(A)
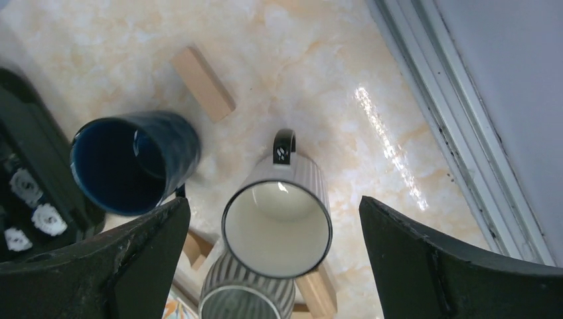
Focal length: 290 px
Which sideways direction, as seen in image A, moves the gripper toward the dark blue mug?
Left.

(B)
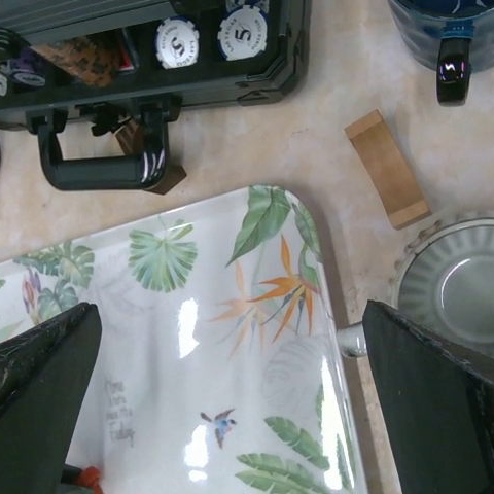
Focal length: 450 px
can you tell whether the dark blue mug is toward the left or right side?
Right.

